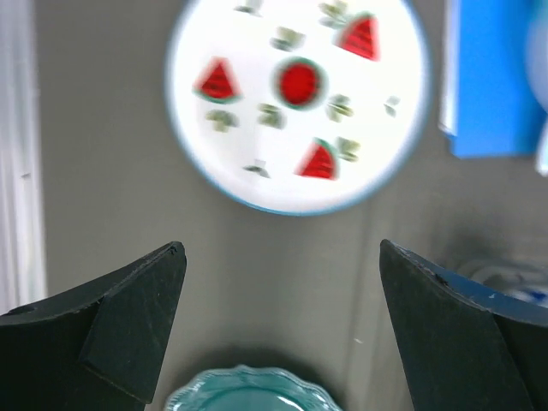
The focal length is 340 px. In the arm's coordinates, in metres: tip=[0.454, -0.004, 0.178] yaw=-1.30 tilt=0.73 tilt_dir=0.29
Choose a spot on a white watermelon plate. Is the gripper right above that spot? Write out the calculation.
White watermelon plate: at (295, 98)
Spot straight below the gripper: (286, 205)
Offset right in the image ~ 0.008 m
Offset up in the image ~ 0.090 m
Image right, in the arm's axes = (cos(yaw), sin(yaw)) = (cos(-1.30), sin(-1.30)) = (0.267, -0.964)
Image up, in the arm's axes = (-sin(yaw), cos(yaw)) = (0.964, 0.267)
Move = offset right * image right + offset up * image up = 0.008 * (0.267, -0.964) + 0.090 * (0.964, 0.267) = (0.089, 0.016) m
Target = tip + move = (0.454, -0.004) + (0.089, 0.016) = (0.543, 0.012) m
Distance to move = sqrt(0.089**2 + 0.016**2) = 0.090 m
Lined up (within 0.02 m)? 0.090 >= 0.02, so no
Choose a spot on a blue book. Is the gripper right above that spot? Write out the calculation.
Blue book: at (492, 77)
Spot straight below the gripper: (286, 205)
Offset right in the image ~ 0.170 m
Offset up in the image ~ 0.103 m
Image right, in the arm's axes = (cos(yaw), sin(yaw)) = (cos(-1.30), sin(-1.30)) = (0.267, -0.964)
Image up, in the arm's axes = (-sin(yaw), cos(yaw)) = (0.964, 0.267)
Move = offset right * image right + offset up * image up = 0.170 * (0.267, -0.964) + 0.103 * (0.964, 0.267) = (0.145, -0.136) m
Target = tip + move = (0.454, -0.004) + (0.145, -0.136) = (0.599, -0.140) m
Distance to move = sqrt(0.145**2 + (-0.136)**2) = 0.199 m
Lined up (within 0.02 m)? 0.199 >= 0.02, so no
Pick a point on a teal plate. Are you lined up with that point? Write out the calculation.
Teal plate: at (249, 396)
Spot straight below the gripper: (286, 205)
Offset right in the image ~ -0.040 m
Offset up in the image ~ -0.199 m
Image right, in the arm's axes = (cos(yaw), sin(yaw)) = (cos(-1.30), sin(-1.30)) = (0.267, -0.964)
Image up, in the arm's axes = (-sin(yaw), cos(yaw)) = (0.964, 0.267)
Move = offset right * image right + offset up * image up = -0.040 * (0.267, -0.964) + (-0.199) * (0.964, 0.267) = (-0.203, -0.015) m
Target = tip + move = (0.454, -0.004) + (-0.203, -0.015) = (0.251, -0.019) m
Distance to move = sqrt((-0.203)**2 + (-0.015)**2) = 0.204 m
Lined up (within 0.02 m)? 0.204 >= 0.02, so no
